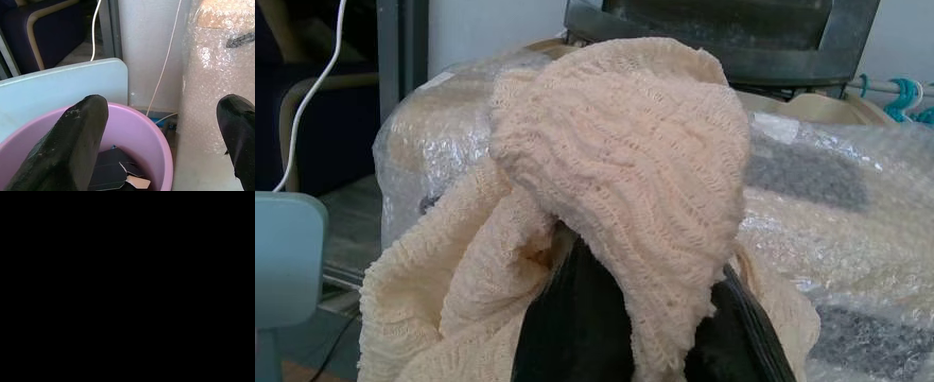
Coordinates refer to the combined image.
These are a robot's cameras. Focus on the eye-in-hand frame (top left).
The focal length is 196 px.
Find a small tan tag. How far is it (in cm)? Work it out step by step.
Location: (137, 181)
Opposite edges: (126, 180), (149, 185)
Apparent size = sqrt((149 - 126)^2 + (185 - 180)^2) = 24 px
Real size: about 4.6 cm
Distance from the camera = focal length * real size / apparent size = 196 * 4.6 / 24 = 37.6 cm
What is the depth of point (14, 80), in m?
0.44
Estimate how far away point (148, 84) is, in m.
1.02
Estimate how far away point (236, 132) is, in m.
0.08
